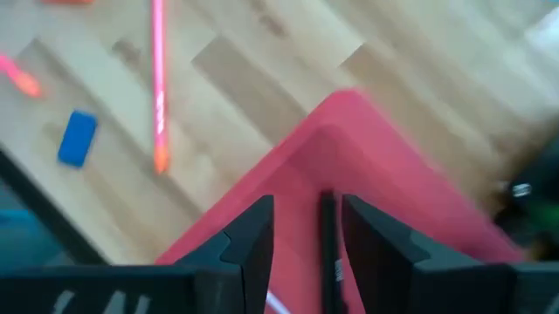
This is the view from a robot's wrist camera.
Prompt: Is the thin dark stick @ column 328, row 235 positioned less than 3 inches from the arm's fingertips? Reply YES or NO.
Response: NO

